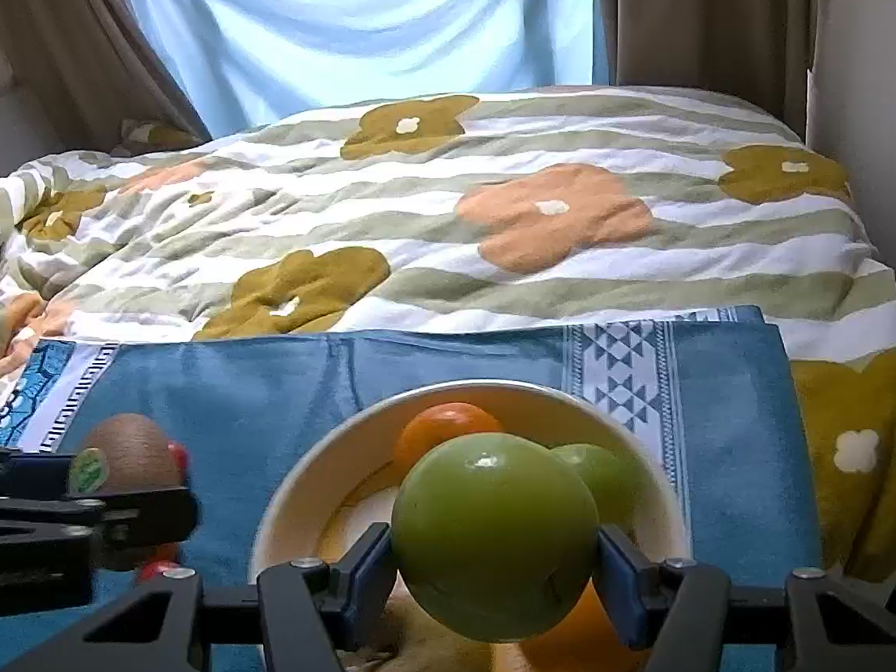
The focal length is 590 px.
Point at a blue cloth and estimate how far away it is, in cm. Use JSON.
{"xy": [270, 16], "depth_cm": 129.1}
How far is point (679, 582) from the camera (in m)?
0.096
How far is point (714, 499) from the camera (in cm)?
28.1
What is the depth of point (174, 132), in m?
1.468
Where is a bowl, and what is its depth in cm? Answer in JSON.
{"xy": [344, 486], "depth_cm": 30.8}
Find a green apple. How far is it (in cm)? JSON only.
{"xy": [491, 525], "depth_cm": 11.9}
